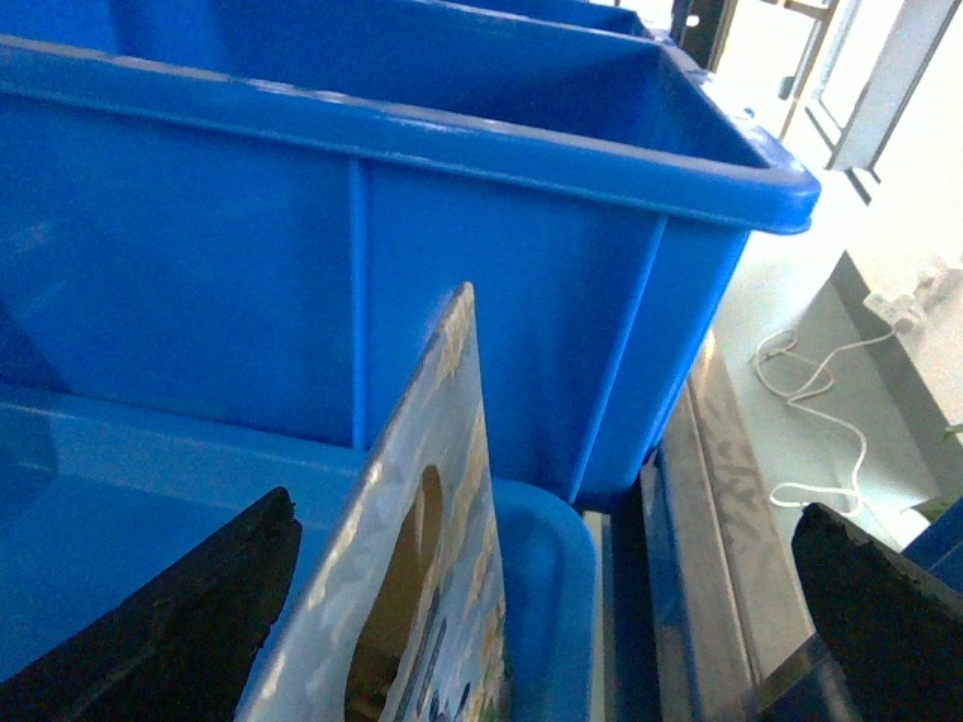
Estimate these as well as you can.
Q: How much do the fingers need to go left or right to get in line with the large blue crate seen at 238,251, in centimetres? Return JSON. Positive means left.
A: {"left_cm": 10}
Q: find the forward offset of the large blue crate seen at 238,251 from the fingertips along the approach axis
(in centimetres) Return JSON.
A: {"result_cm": 13}
